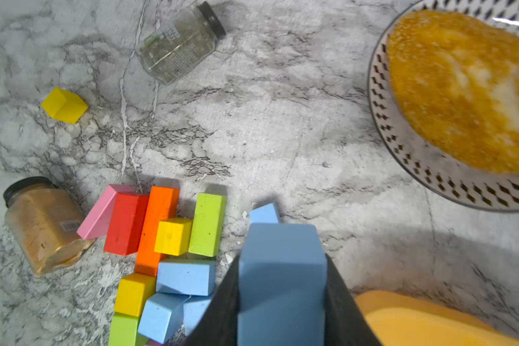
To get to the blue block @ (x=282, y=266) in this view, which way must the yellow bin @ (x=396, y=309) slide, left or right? left
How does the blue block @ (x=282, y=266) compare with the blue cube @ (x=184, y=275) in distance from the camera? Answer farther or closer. closer
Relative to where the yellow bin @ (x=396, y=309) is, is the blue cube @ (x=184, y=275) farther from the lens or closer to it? farther
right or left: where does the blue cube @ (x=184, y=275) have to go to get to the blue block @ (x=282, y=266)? right
